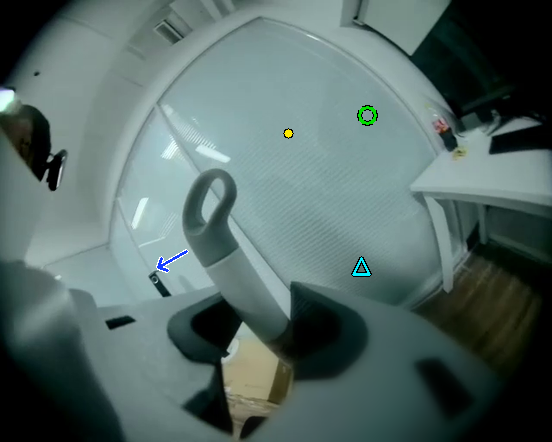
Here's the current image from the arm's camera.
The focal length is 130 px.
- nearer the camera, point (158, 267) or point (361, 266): point (361, 266)
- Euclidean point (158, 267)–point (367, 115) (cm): 185.0
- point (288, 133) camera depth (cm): 53.6
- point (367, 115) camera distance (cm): 43.6
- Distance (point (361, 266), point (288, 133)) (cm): 75.7
